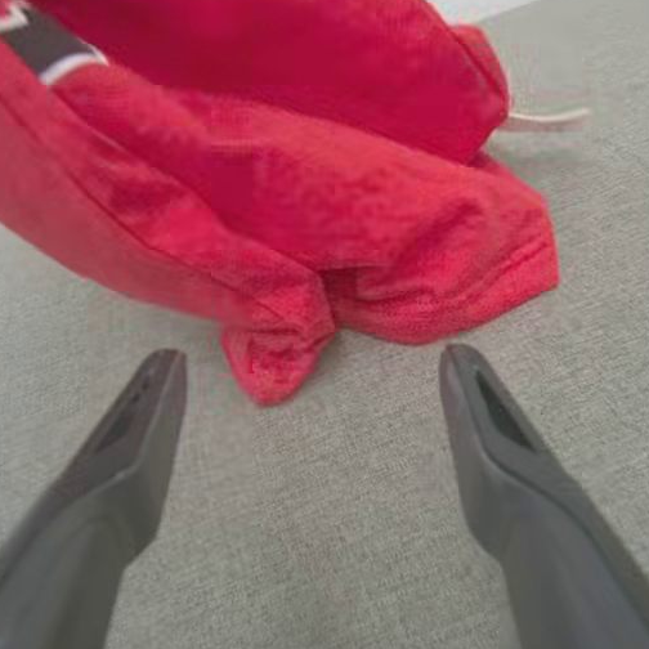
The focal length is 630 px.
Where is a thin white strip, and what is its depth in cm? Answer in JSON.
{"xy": [74, 61], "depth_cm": 16.3}
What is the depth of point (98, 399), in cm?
23.5
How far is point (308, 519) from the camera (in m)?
0.181
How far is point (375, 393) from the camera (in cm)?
20.5
